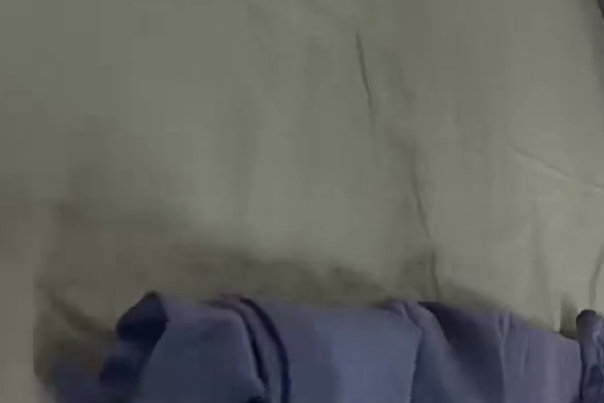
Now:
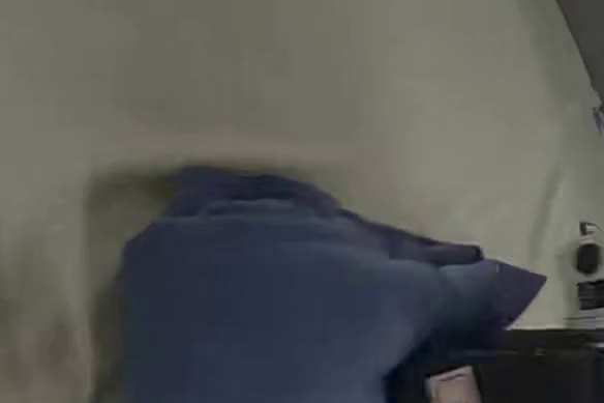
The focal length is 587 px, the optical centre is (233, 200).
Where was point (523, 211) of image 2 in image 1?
[585, 275]
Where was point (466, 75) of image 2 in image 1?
[566, 153]
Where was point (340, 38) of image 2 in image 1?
[510, 129]
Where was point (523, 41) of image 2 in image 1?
[597, 115]
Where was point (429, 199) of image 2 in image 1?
[542, 265]
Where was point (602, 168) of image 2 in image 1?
out of view
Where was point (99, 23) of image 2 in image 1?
[415, 125]
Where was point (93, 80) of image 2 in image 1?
[415, 174]
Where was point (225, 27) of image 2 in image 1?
[465, 125]
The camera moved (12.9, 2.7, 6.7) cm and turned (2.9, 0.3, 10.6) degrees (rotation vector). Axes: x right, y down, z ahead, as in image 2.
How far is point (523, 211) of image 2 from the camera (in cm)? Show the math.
In image 1: (585, 275)
Lens distortion: too large to triangulate
Depth ≈ 50.7 cm
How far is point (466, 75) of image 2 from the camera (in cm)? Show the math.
In image 1: (566, 153)
Lens distortion: too large to triangulate
Depth ≈ 50.4 cm
